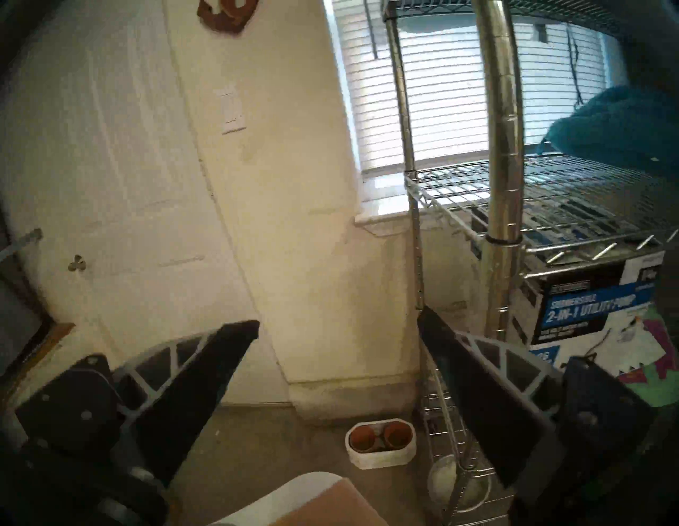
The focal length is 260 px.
[request] Not the pixel distance, the real one: how far is the surface at <290, 470> from the surface at <381, 70>? In cm, please.
[reply] They're about 135.2 centimetres apart.
[request] Camera distance of the surface at <497, 285>? In cm, please.
[reply] It's about 20.0 centimetres away.
[request] Would you say the surface at <290, 470> lies more than 43 centimetres from where the camera is? (yes/no)
[reply] Yes
[request] Check if the surface at <132, 126> is closer to camera than the surface at <229, 63>. (yes/no)
[reply] No
